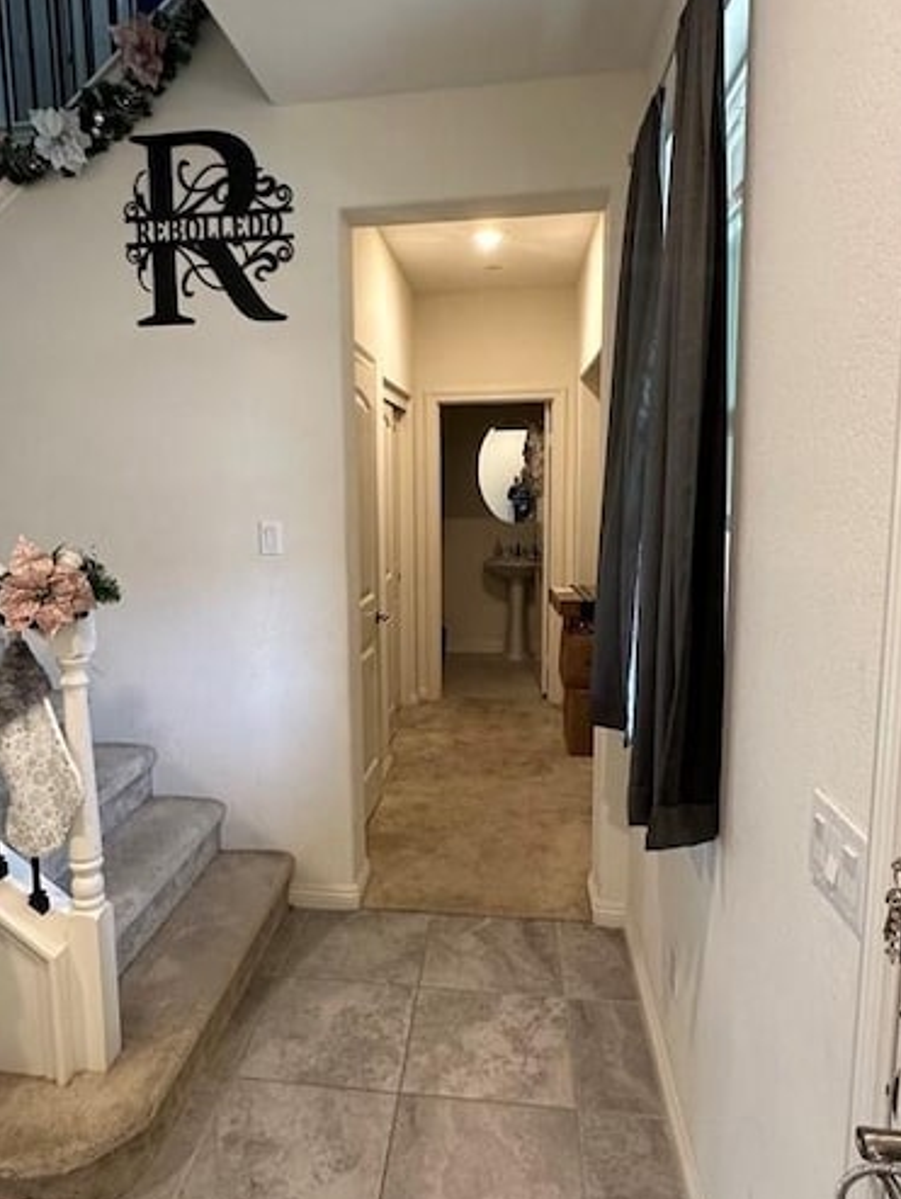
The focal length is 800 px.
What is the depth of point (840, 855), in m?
0.955
